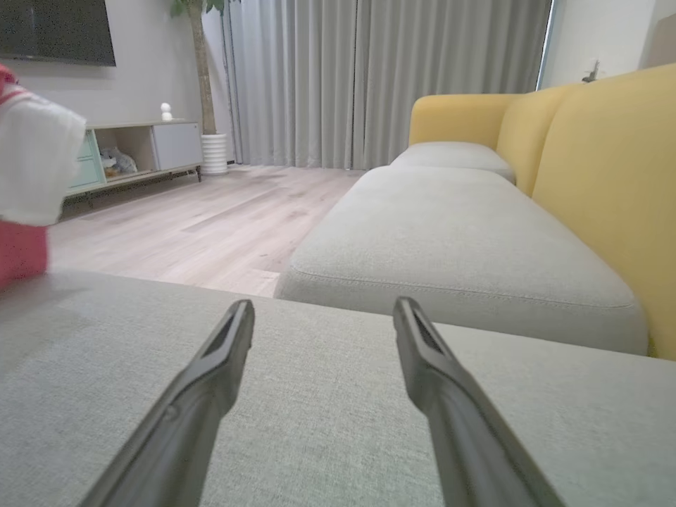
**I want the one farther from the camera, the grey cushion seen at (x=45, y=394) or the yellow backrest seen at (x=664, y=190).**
The yellow backrest.

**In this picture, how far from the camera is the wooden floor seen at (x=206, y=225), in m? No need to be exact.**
1.89 metres.

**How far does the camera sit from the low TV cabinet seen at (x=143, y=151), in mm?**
2549 millimetres.

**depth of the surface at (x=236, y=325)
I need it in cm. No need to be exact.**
9 centimetres.

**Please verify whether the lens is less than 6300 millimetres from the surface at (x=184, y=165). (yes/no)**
Yes.

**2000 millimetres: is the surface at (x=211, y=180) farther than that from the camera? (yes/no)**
Yes.

